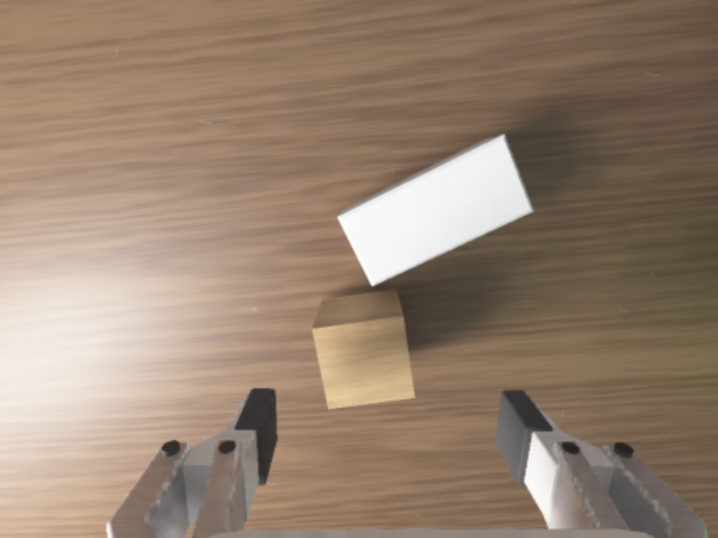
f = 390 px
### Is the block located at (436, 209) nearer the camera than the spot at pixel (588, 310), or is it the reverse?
The block located at (436, 209), I think.

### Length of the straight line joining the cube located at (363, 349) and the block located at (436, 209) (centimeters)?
It comes to 6.3 cm.

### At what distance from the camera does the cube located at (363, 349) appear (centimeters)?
Maybe 15.6 cm.

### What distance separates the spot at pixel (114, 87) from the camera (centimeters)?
I'd say 16.8 cm.

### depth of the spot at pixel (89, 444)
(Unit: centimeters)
I'd estimate 21.2 cm.

